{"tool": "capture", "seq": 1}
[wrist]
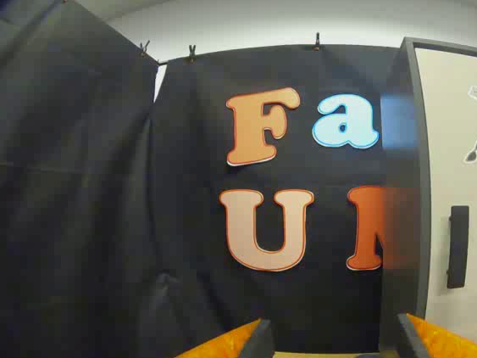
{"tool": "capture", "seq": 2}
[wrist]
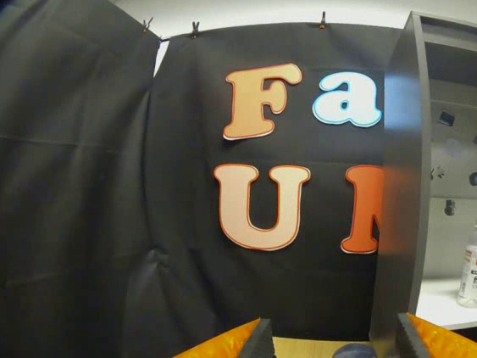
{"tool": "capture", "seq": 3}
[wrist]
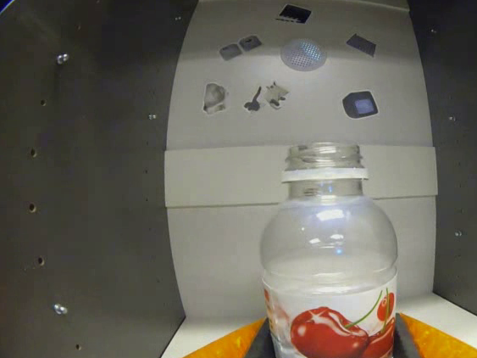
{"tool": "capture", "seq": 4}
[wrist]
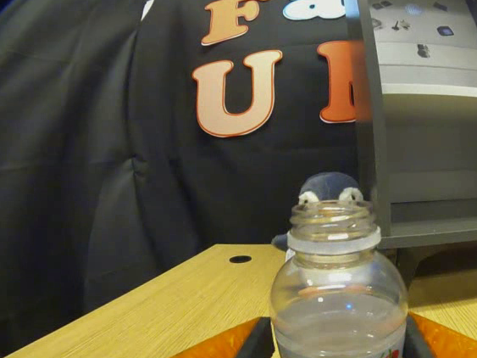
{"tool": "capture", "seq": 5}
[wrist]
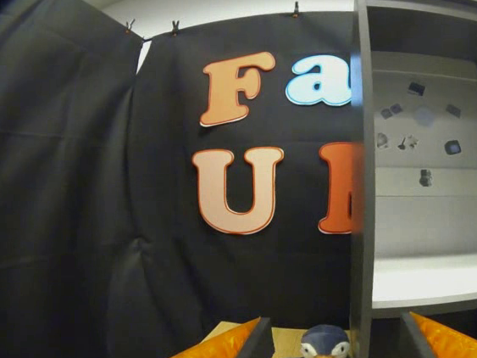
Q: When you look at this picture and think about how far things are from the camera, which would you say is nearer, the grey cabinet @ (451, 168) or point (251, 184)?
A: grey cabinet @ (451, 168)
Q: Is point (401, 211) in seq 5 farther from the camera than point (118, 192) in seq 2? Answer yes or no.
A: No
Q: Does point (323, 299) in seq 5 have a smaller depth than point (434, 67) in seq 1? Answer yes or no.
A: No
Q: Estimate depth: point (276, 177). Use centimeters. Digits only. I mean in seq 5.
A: 83.9
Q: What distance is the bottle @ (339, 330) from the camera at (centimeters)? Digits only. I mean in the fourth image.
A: 8.7
